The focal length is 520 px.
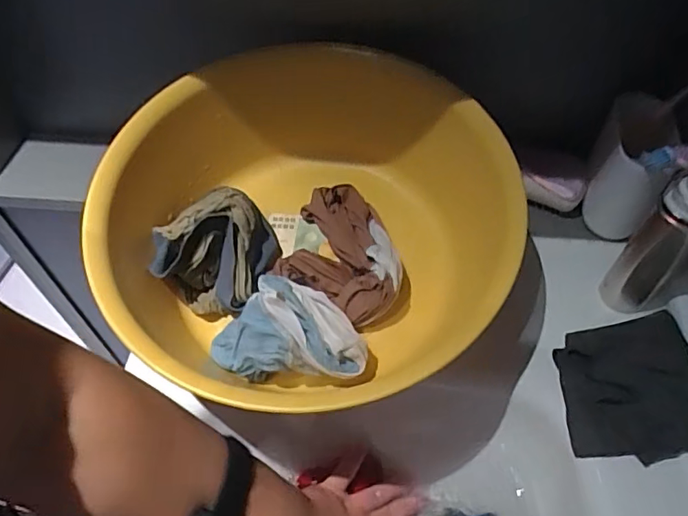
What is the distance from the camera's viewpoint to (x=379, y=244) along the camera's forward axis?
469 millimetres

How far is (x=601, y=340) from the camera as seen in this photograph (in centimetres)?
44.3

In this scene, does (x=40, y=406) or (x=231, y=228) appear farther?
(x=231, y=228)

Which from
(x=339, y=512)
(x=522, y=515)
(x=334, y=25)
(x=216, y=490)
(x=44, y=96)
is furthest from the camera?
(x=44, y=96)

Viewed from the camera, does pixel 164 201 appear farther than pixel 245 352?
Yes

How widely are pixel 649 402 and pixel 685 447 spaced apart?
0.038 meters

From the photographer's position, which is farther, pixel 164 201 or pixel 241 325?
pixel 164 201

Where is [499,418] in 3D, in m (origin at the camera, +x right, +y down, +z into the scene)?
(0.138, 0.143, 0.466)

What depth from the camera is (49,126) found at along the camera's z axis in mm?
626

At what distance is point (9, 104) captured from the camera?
61.0 centimetres

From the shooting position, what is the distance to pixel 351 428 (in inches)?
19.14

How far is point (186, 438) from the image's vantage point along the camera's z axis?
0.309 m

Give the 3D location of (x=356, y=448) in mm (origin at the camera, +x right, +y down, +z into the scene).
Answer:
(11, 177, 486)

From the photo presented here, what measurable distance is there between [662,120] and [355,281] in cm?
32.9

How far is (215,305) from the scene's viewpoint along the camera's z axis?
0.460 meters

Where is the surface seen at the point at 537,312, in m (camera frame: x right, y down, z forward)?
(0.180, 0.051, 0.488)

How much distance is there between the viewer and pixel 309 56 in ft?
1.577

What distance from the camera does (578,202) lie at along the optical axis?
0.526 meters

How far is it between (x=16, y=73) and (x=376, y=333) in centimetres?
48.1

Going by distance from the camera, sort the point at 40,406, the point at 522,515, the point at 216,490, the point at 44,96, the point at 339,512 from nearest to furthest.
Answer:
the point at 40,406, the point at 216,490, the point at 339,512, the point at 522,515, the point at 44,96

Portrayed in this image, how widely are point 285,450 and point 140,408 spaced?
0.221m

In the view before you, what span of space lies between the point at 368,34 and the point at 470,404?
1.193ft

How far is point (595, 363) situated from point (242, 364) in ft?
0.942
